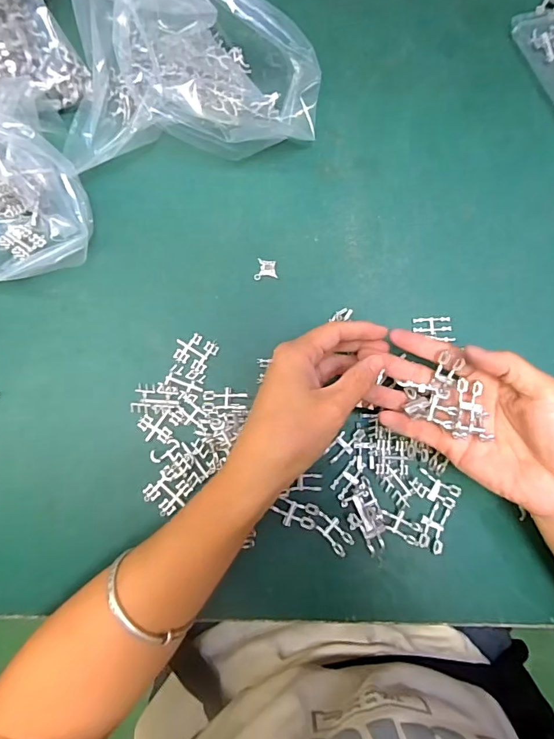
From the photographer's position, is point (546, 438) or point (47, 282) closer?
point (546, 438)

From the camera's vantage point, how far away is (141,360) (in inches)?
13.55

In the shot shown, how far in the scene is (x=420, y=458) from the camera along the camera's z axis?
33.6 centimetres

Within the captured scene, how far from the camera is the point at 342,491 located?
0.33 metres

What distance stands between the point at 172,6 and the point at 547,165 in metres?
0.33

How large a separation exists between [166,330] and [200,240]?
8.0cm

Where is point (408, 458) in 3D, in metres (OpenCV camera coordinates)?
(0.097, 0.064, 0.336)

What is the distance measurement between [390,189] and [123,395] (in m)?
0.27

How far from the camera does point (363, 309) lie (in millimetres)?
358

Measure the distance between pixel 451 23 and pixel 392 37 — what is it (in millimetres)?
60

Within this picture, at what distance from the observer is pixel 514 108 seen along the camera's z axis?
1.299 feet

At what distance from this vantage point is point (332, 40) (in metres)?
0.40

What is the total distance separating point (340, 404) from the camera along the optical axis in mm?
265

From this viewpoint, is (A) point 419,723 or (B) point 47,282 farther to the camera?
(B) point 47,282

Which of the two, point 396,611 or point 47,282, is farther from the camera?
point 47,282

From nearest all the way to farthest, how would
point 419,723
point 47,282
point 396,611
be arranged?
1. point 419,723
2. point 396,611
3. point 47,282

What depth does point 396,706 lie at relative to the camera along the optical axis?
0.26 meters

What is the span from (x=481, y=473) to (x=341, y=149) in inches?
11.17

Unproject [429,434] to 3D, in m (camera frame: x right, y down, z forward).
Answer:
(0.099, 0.041, 0.294)

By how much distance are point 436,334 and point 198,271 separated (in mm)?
195

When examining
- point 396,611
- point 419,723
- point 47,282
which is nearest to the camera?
point 419,723

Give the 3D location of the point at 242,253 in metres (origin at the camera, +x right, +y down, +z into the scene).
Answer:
(-0.027, -0.095, 0.362)

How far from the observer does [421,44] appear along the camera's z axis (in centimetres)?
40.4
